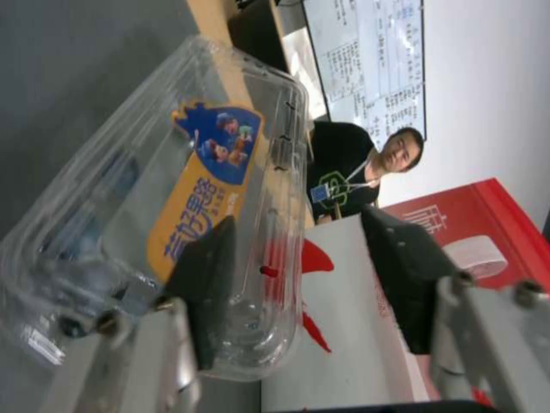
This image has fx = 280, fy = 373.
Q1. From where the camera sits, does the surface at <422, 36> lie nearer than the surface at <487, 259>?
A1. No.

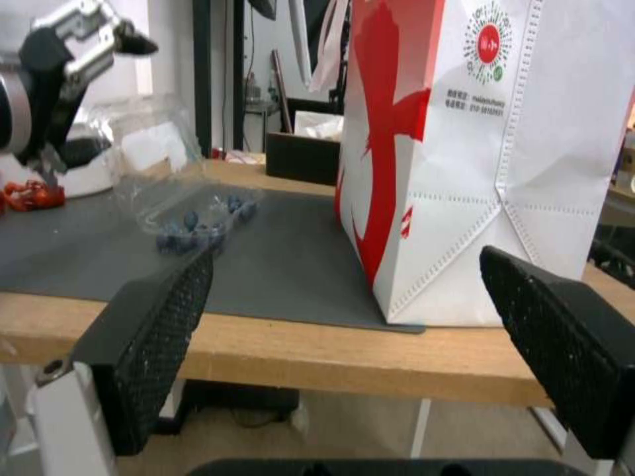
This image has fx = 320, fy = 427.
Q2. From where the camera sits, does the surface at <439, 387> lie nearer than the surface at <129, 381>?
A2. No.

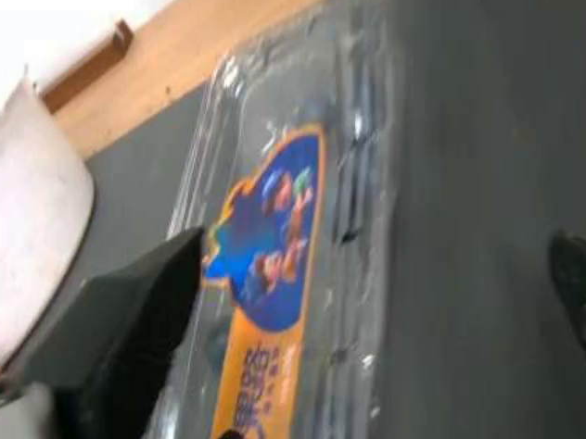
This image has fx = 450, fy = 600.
Q3. From where the camera sits, does the surface at <79, 37> lie nearer than the surface at <418, 146>?
A3. No.

